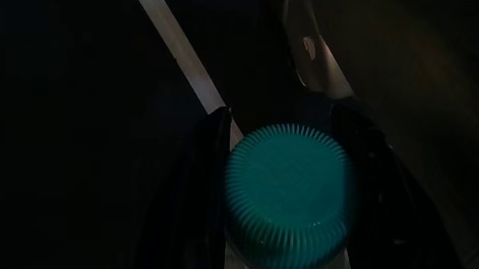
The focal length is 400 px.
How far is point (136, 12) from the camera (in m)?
0.531
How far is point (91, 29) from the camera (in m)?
0.533
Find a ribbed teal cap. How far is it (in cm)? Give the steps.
Pixel: (289, 174)
Edge pixels: (226, 200), (355, 200)
Size in the image = 355 - 226 = 129 px
Real size ≈ 2.6 cm
Distance from the camera = focal length * real size / size in the image = 400 * 2.6 / 129 = 8.1 cm
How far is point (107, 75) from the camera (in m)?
0.544
